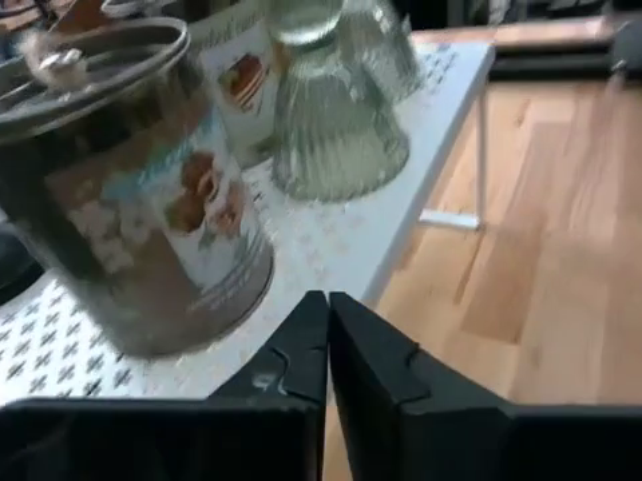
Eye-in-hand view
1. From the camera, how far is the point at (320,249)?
About 18.8 cm.
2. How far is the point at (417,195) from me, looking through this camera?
About 20.3 cm.
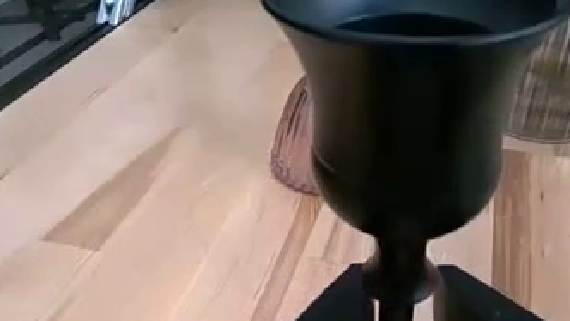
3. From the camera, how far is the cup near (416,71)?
About 6.1 cm.
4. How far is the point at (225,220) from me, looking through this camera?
About 28.6 cm.
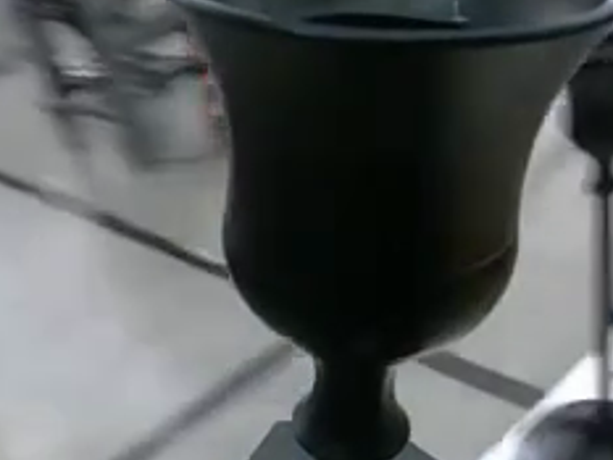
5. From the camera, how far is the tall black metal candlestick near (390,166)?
About 7.4 cm.
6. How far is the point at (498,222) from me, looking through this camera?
About 8.2 cm.
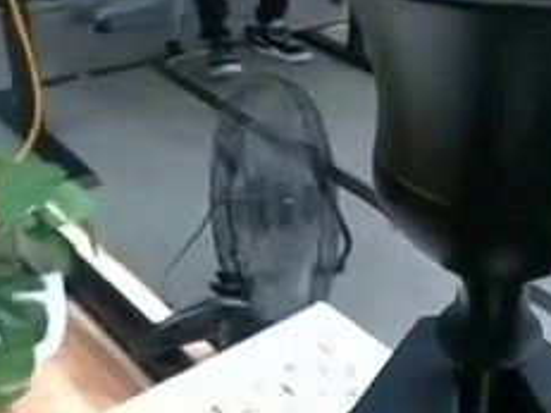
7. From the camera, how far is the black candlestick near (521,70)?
About 6.6 cm.
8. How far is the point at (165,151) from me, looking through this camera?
About 248.2 cm.
